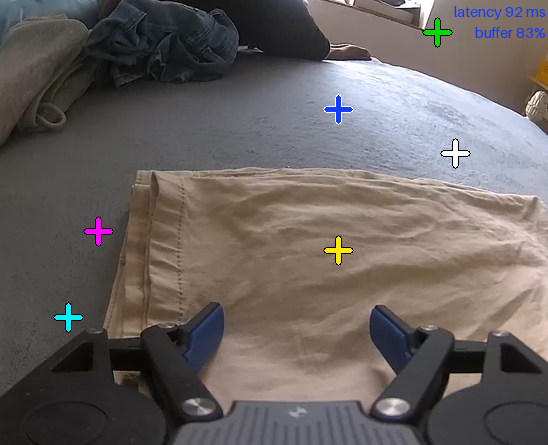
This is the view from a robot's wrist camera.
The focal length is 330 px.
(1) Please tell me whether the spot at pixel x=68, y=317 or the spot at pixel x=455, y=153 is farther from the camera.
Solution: the spot at pixel x=455, y=153
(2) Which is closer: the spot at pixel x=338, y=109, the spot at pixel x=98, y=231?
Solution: the spot at pixel x=98, y=231
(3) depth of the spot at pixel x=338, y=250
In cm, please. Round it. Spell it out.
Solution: twenty centimetres
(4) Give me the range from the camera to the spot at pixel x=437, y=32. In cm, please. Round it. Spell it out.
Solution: one hundred thirty-five centimetres
